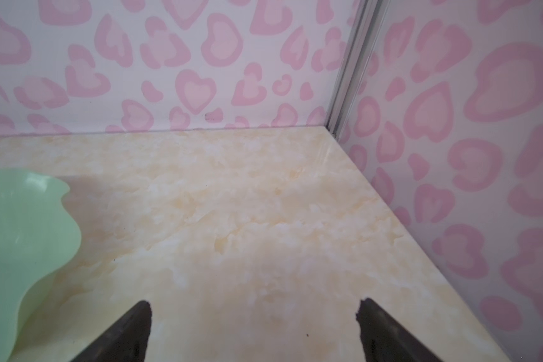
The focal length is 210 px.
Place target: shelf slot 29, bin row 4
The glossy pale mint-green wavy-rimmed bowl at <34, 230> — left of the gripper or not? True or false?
true
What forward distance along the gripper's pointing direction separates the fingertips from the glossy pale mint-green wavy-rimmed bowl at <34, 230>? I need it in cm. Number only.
10.8
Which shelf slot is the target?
The target is shelf slot 29.
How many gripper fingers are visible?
Two
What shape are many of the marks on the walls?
Hearts
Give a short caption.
Green dish on a marbled surface
